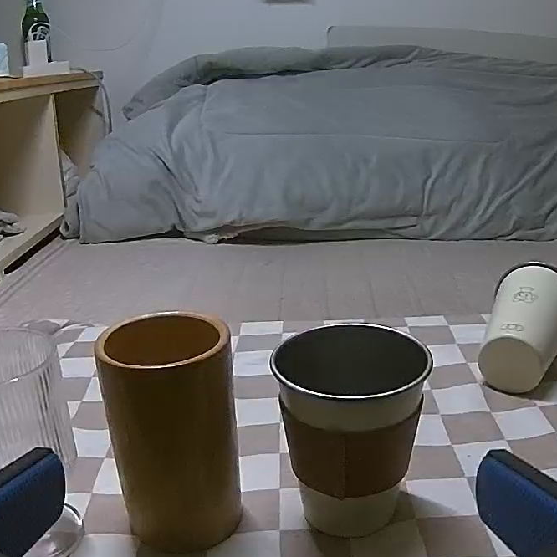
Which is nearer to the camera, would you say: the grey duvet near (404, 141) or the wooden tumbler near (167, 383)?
wooden tumbler
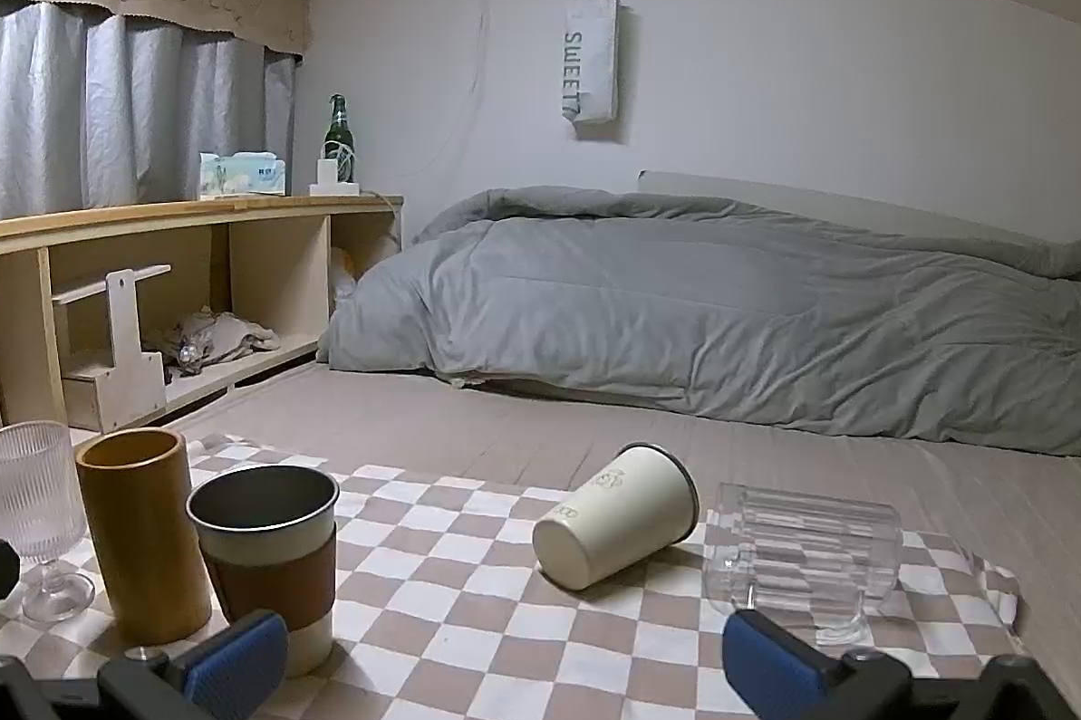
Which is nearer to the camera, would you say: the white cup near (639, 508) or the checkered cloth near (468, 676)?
checkered cloth
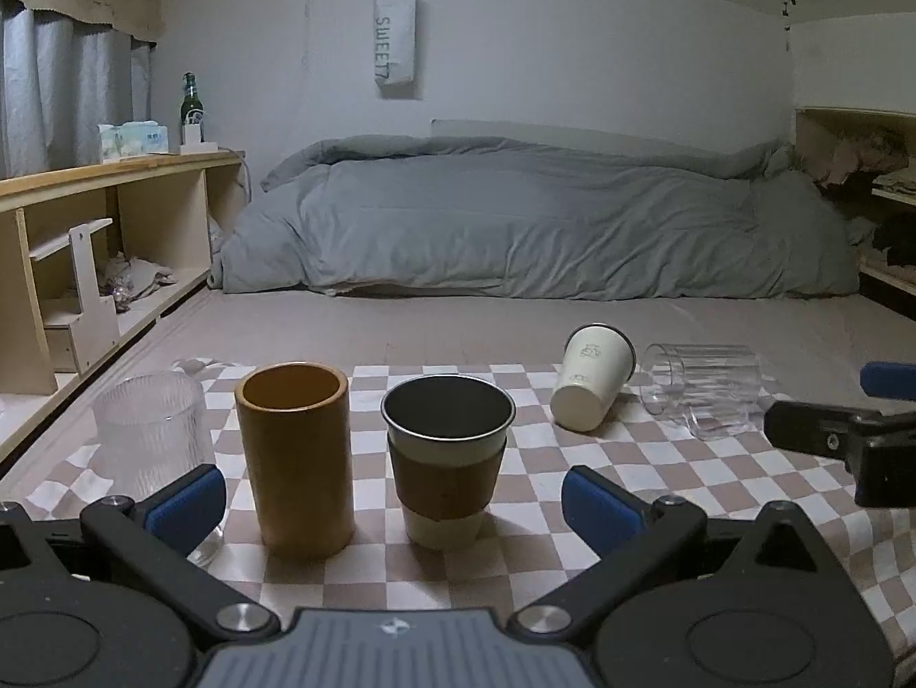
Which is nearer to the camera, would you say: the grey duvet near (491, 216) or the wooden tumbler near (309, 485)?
wooden tumbler
